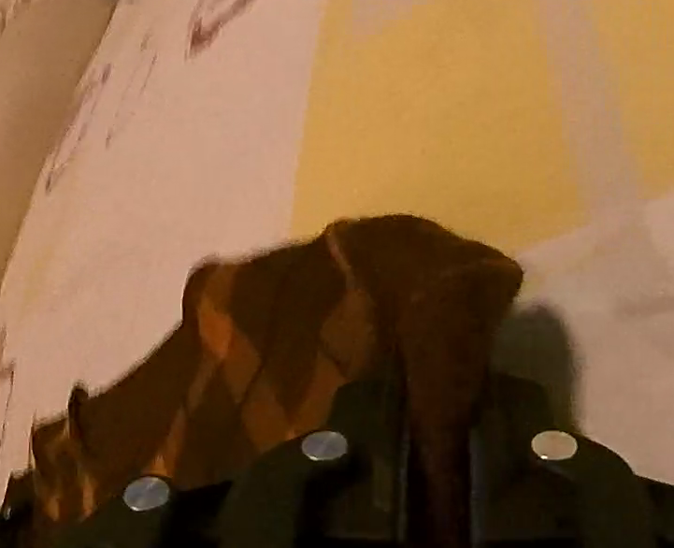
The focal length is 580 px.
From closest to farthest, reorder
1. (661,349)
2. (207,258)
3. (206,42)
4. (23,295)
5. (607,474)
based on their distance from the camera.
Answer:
(607,474), (661,349), (207,258), (206,42), (23,295)

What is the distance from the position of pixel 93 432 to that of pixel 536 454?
0.308 m

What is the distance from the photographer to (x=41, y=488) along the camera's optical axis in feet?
1.195

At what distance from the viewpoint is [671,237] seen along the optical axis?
0.105m

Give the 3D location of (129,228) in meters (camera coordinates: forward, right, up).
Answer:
(0.421, -0.161, 0.030)

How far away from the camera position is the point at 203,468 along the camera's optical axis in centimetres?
20.3

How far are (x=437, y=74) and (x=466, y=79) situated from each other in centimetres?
1.6

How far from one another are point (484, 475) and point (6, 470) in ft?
2.310

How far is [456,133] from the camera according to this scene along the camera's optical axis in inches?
6.60

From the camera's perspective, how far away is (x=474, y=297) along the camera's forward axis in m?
0.116

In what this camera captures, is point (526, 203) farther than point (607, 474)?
Yes

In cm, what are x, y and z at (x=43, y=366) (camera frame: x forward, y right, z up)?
(53.2, -30.6, -10.3)

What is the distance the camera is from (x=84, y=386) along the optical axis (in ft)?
1.237

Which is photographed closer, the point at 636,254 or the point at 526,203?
the point at 636,254

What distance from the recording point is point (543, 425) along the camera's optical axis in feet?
0.274

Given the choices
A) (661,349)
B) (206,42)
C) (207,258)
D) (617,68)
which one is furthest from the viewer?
(206,42)

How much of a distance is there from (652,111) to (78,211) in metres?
0.657

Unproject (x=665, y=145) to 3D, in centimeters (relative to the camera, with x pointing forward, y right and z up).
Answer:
(11.1, 7.3, 2.8)

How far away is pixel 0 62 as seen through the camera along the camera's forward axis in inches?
48.03

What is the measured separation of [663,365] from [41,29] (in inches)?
63.97

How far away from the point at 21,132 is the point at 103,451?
118.0cm

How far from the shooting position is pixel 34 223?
3.210 ft

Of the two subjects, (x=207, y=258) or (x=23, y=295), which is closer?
(x=207, y=258)
